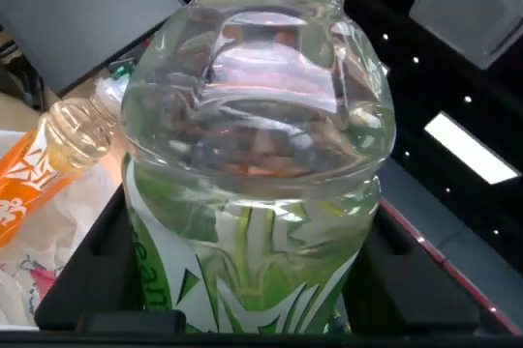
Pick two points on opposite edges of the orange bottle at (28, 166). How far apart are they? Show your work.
Physical size ≈ 5.9 cm
Endpoints: (12, 148), (53, 194)
Size in the image = √((53 − 12)² + (194 − 148)²) = 62 px
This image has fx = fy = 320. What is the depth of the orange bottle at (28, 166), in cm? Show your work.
Distance from the camera = focal length × physical size ÷ size in the image = 320 × 5.9 ÷ 62 = 30.5 cm
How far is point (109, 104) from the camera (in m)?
0.309
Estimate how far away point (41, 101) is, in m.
0.732
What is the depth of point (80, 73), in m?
0.584
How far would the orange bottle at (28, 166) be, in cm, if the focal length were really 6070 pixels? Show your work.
Distance from the camera = focal length × physical size ÷ size in the image = 6070 × 5.9 ÷ 62 = 577.6 cm
